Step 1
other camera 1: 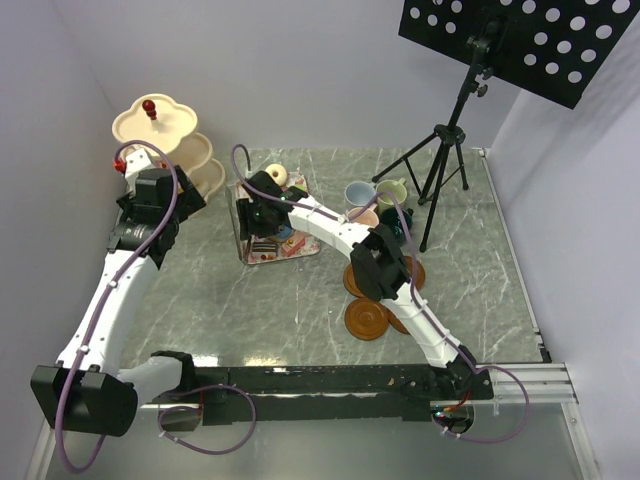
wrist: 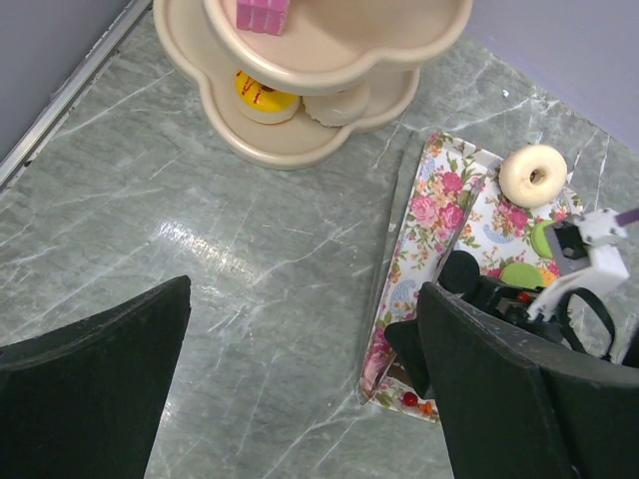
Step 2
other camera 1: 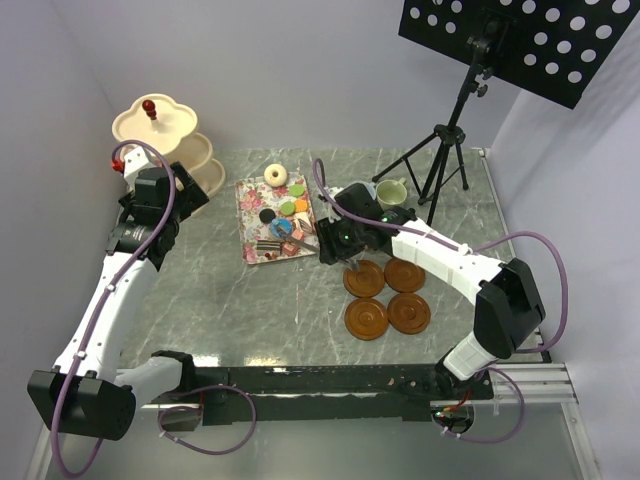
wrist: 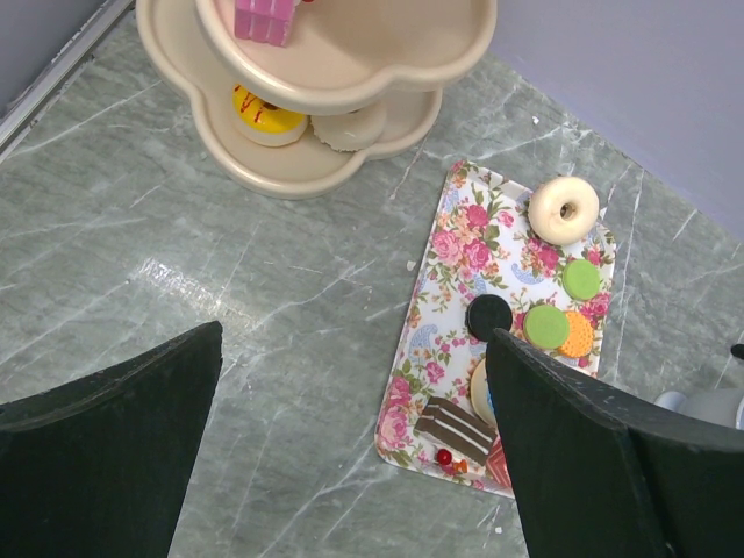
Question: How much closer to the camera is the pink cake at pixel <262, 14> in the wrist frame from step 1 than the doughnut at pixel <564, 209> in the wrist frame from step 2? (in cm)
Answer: 21.4 cm

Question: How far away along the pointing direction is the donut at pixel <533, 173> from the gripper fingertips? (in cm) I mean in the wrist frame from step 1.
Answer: approximately 25.8 cm

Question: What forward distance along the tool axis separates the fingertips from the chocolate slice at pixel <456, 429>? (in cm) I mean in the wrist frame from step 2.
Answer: approximately 6.9 cm

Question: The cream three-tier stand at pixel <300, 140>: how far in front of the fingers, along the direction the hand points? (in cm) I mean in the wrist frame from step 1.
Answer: approximately 25.2 cm

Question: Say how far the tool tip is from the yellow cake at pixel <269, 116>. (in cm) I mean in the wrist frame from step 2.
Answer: approximately 28.9 cm

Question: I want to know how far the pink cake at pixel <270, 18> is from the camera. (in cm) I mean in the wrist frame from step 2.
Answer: approximately 26.4 cm

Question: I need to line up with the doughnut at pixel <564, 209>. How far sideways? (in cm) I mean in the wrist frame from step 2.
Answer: right 20.4 cm

